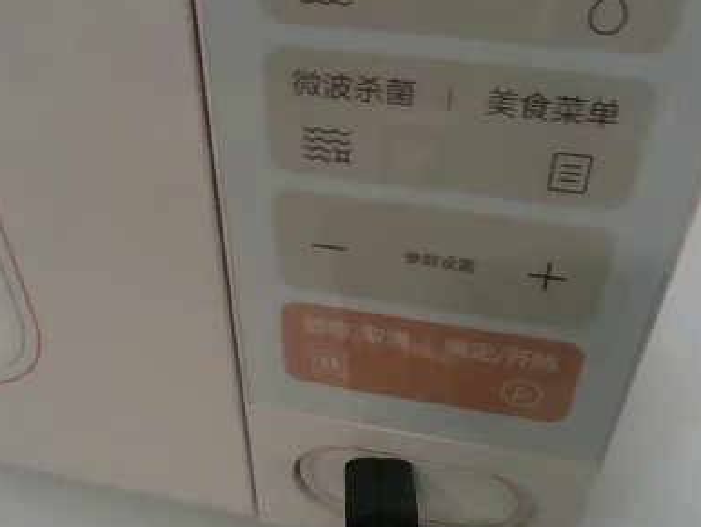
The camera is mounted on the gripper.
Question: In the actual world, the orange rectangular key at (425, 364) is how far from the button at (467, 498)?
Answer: 0.047 meters

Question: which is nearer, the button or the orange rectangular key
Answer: the orange rectangular key

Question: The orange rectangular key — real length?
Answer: 0.058 meters

